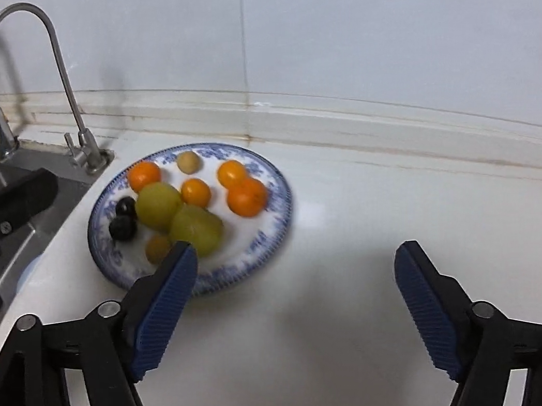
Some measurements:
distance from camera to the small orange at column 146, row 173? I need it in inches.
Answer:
12.6 in
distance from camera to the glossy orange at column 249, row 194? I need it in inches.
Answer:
11.7 in
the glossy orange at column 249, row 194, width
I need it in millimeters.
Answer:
39 mm
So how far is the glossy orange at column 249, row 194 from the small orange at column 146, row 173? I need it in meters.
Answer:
0.122 m
